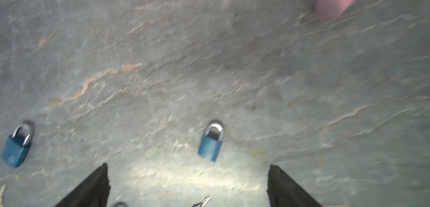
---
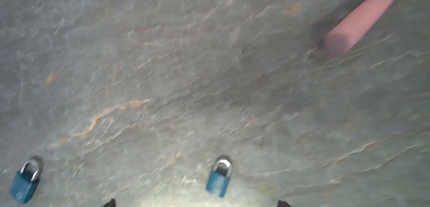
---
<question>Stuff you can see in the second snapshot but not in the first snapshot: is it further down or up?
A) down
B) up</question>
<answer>B</answer>
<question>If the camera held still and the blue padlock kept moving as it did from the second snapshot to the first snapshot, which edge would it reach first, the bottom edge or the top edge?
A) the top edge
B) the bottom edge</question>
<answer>A</answer>
